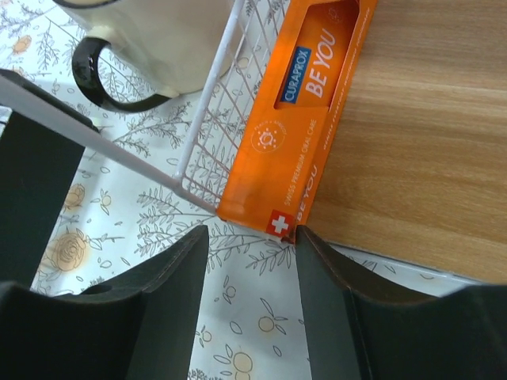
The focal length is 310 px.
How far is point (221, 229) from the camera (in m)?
0.19
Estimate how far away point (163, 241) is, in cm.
19.8
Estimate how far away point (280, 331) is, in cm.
16.7
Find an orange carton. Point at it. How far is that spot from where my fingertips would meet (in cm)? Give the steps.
Where the fingertips would meet: at (250, 233), depth ≈ 14.9 cm
Orange carton: at (275, 176), depth ≈ 13.8 cm
Ahead = object depth - fingertip depth = 13.8 - 14.9 = -1.1 cm
Right of the fingertips ≈ 1.1 cm
Down from the fingertips ≈ -2.7 cm
Total distance = sqrt(ahead^2 + right^2 + down^2) = sqrt((-1.1)^2 + 1.1^2 + (-2.7)^2) = 3.1 cm
